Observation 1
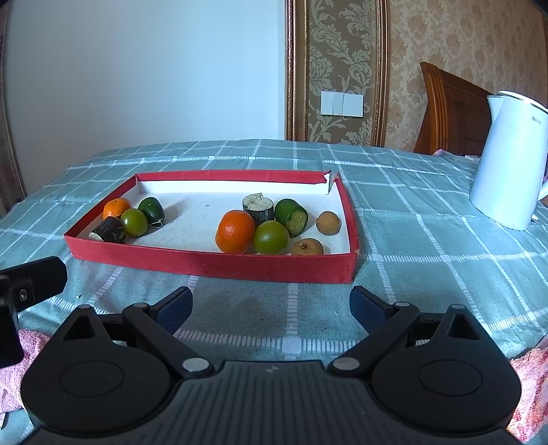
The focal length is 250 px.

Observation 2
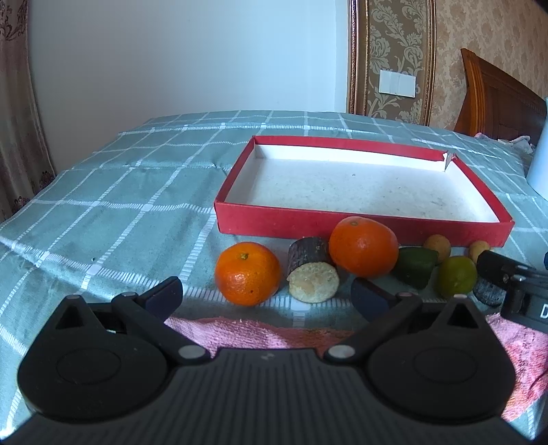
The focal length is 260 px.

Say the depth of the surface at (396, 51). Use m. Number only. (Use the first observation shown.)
0.793

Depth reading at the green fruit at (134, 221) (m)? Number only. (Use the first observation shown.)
0.265

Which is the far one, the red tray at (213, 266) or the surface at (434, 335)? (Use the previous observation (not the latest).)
red tray at (213, 266)

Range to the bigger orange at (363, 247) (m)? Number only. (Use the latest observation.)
0.131

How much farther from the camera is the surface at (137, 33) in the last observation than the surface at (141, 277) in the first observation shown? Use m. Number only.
0.415

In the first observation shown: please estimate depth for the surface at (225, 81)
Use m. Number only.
0.807

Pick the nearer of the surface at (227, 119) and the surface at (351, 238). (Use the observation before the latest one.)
surface at (351, 238)

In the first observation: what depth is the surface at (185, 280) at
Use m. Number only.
0.225

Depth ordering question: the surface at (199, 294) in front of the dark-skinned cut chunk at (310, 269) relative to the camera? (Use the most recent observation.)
No.

